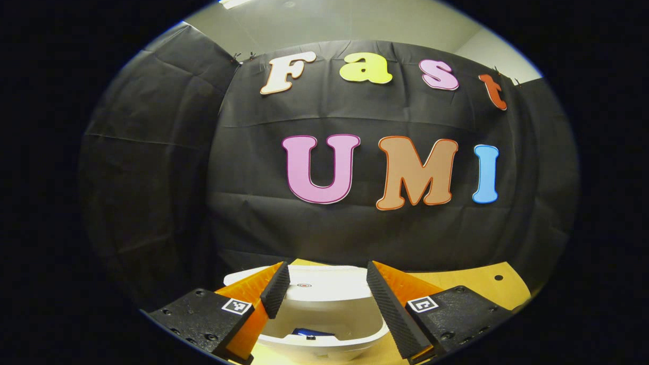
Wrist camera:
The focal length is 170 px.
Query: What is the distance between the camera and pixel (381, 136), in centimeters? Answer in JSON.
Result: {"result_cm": 56.7}
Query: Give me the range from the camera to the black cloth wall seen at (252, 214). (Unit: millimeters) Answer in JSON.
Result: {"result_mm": 703}
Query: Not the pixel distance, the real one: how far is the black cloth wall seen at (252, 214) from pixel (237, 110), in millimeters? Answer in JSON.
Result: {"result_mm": 599}
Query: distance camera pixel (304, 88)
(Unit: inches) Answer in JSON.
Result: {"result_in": 24.6}
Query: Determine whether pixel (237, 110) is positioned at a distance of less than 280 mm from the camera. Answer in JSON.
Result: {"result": false}
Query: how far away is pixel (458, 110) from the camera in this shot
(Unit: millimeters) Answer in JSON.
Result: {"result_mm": 451}
